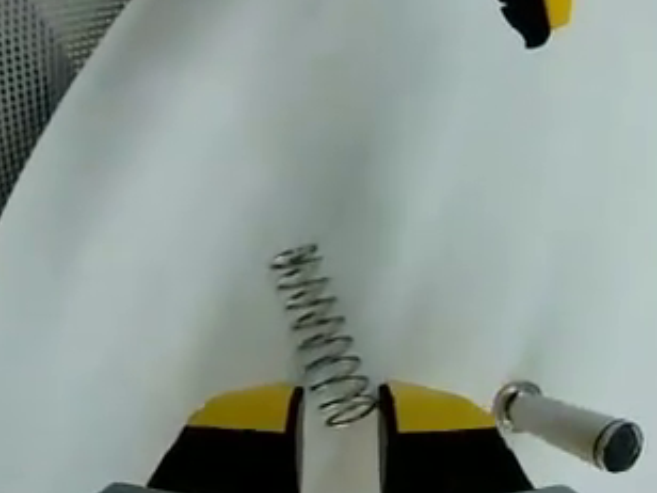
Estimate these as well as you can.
Before I do anything, I need to know how wide the spring is. Use cm. Return JSON. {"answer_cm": 1.6}
Please determine how far apart the pin @ (566, 432) and the spring @ (321, 321) are. Use cm. Return JSON. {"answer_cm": 7.6}
At what distance from the camera does the pin appear (cm)? Return JSON. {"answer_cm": 8.2}
Work out how far the spring is from the camera's viewpoint. Use cm. Return JSON. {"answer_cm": 13.1}
